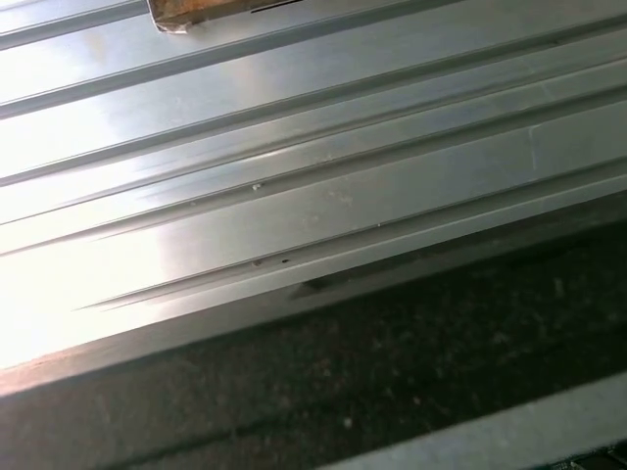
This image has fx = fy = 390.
<question>Estimate how far from the lens the spot at [425, 241] is.</question>
<answer>Approximately 0.217m.</answer>
<question>Estimate how far from the lens the spot at [333, 198] is.</question>
<answer>Approximately 0.217m.</answer>
<question>Estimate how far from the lens the table near [295, 197] is.</question>
<answer>Approximately 0.216m.</answer>
